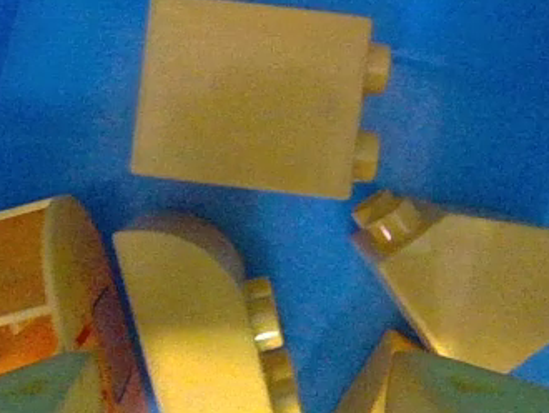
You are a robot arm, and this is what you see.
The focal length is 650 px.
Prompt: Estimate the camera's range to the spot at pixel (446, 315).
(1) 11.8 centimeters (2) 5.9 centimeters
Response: 1

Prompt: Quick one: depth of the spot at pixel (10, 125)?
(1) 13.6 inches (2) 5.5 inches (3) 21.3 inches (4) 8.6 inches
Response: 2

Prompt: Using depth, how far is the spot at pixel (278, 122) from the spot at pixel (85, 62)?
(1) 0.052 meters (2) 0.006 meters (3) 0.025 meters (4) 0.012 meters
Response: 1

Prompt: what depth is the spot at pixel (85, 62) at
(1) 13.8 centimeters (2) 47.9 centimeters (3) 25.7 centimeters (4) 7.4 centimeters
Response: 1

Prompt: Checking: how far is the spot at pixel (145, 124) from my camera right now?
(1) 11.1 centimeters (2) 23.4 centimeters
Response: 1

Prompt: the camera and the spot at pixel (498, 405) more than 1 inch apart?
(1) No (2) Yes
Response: 2

